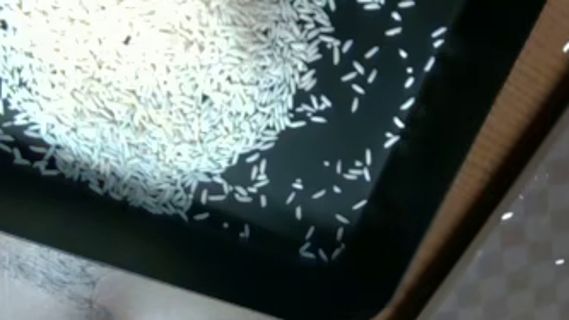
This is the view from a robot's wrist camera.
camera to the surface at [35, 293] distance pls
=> 9.4 inches
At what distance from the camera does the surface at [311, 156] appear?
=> 9.3 inches
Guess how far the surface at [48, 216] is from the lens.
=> 8.6 inches
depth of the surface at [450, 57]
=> 9.0 inches
